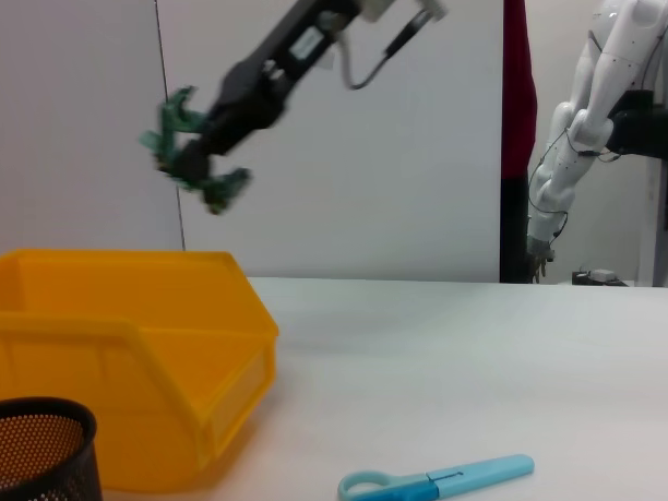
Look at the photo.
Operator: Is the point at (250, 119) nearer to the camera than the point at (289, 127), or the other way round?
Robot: Going with the point at (250, 119).
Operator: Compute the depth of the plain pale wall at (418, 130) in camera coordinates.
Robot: It's 0.771 meters away.
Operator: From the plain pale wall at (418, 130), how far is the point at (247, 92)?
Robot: My estimate is 0.313 meters.
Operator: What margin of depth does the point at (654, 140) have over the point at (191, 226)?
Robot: The point at (654, 140) is 0.965 meters farther back.
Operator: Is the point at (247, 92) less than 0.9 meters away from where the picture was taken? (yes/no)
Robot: Yes.
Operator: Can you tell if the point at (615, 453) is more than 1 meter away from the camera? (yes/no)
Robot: No.
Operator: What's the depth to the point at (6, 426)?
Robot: Somewhere near 0.312 meters.
